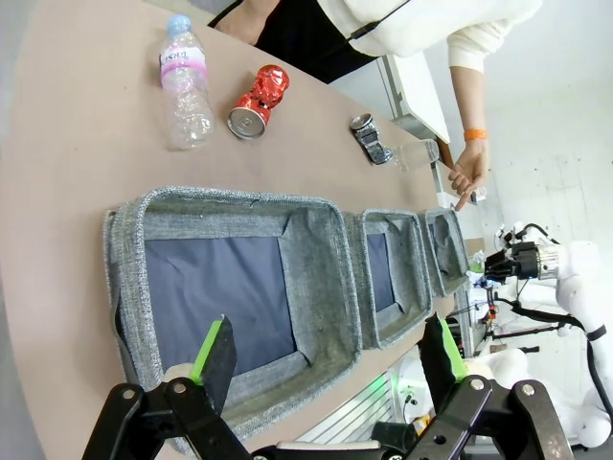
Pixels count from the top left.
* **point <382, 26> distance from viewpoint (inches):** 25
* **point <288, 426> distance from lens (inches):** 17
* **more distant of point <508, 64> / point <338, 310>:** point <508, 64>
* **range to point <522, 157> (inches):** 120
